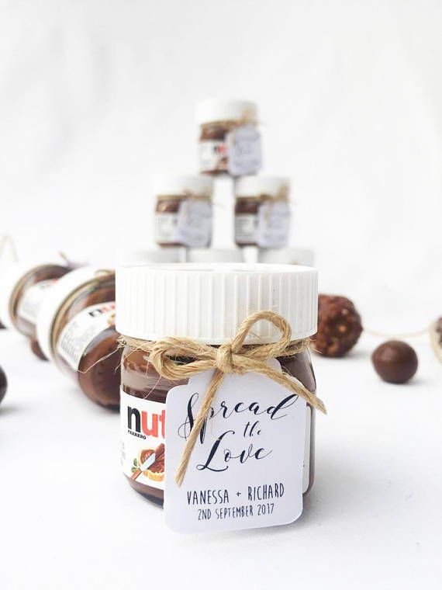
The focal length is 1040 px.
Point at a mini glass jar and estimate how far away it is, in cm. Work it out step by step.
Pixel: (198, 320)
Opposite edges: (121, 459), (274, 266)
Size in the image = √((274 − 121)² + (459 − 266)²) = 246 px
Physical size ≈ 5.4 cm
Distance = focal length × physical size ÷ size in the image = 1040 × 5.4 ÷ 246 = 22.8 cm
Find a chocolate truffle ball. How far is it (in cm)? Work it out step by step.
Pixel: (336, 326)
Opposite edges: (334, 355), (338, 296)
Size in the image = √((338 − 334)² + (355 − 296)²) = 59 px
Physical size ≈ 2.4 cm
Distance = focal length × physical size ÷ size in the image = 1040 × 2.4 ÷ 59 = 42.3 cm
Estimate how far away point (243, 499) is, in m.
0.226
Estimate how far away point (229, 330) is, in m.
0.223
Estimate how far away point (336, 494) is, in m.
0.252
